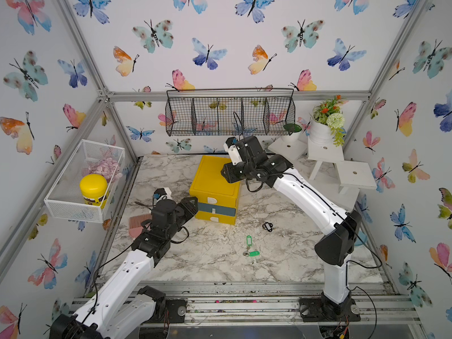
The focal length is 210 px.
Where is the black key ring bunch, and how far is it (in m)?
(267, 226), 0.963 m
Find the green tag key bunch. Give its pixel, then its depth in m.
(247, 253), 0.884 m
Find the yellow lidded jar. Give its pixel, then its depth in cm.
(93, 187), 64.6 cm
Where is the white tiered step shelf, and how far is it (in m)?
(341, 181), 0.929 m
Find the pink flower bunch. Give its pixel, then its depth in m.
(107, 167), 0.701 m
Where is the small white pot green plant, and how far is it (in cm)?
(292, 130), 103.8 cm
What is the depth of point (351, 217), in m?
0.492
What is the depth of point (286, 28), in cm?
78.9
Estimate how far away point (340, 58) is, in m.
0.864
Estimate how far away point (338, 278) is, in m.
0.574
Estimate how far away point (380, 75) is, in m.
0.877
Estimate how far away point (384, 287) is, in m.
0.823
